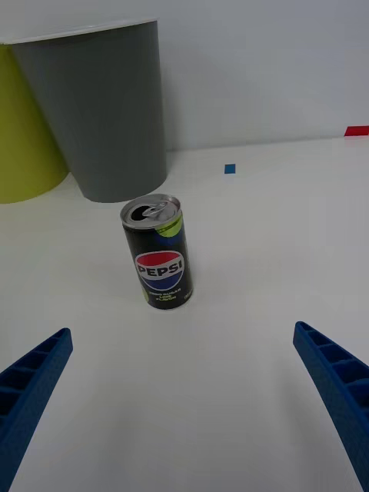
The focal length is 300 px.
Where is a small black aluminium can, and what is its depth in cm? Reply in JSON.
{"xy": [155, 233], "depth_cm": 23.9}
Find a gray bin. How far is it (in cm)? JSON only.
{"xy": [105, 106], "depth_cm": 38.6}
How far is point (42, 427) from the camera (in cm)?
22.4
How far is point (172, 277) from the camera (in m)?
0.274
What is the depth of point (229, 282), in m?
0.317
